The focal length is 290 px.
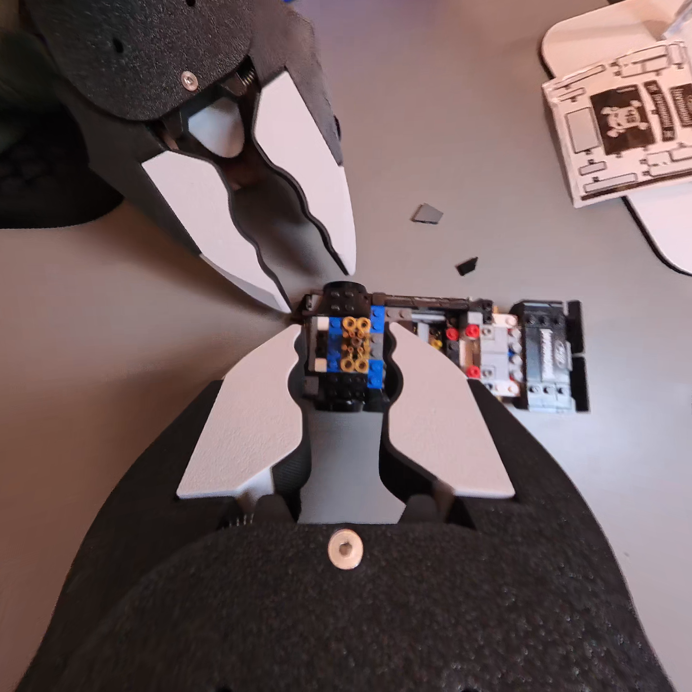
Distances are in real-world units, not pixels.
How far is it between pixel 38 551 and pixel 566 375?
0.32 m

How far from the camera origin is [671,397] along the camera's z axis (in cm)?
18.7

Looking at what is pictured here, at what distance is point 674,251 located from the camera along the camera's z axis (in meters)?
0.20

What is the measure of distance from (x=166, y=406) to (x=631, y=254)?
0.33 meters

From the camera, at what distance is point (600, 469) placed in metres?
0.18

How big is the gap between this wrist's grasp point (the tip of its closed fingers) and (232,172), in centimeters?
11.7

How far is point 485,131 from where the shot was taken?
0.22 meters

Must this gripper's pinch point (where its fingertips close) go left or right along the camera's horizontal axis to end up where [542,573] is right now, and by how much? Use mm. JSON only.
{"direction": "right", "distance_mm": 34}

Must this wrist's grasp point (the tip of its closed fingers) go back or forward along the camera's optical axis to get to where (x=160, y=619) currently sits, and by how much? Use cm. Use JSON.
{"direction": "back", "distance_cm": 10.2}

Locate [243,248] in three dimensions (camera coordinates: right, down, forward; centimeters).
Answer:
(-5.1, -4.9, 14.6)

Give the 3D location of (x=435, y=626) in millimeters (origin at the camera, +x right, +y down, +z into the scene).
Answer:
(13, 40, 41)

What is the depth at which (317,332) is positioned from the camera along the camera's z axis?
0.556 feet

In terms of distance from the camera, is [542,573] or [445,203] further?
[445,203]

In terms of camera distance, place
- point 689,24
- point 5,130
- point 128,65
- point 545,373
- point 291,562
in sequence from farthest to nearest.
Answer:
point 689,24
point 5,130
point 545,373
point 128,65
point 291,562

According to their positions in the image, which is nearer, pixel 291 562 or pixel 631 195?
pixel 291 562

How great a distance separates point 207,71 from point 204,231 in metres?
0.06

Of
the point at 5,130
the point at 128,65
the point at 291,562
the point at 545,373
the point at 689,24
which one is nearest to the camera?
the point at 291,562

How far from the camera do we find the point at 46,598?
0.549 feet

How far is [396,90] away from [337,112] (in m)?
0.05

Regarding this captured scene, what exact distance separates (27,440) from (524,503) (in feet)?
0.88

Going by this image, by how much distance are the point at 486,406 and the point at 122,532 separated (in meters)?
0.09

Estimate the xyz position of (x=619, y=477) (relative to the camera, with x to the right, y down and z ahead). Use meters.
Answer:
(0.169, 0.081, 0.179)

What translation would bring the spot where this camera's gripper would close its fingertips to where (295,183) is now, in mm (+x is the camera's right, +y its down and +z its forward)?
(-24, -69, -7)

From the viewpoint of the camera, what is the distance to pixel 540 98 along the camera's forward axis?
0.736ft

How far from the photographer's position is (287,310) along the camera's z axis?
173mm

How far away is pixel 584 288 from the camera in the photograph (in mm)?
199
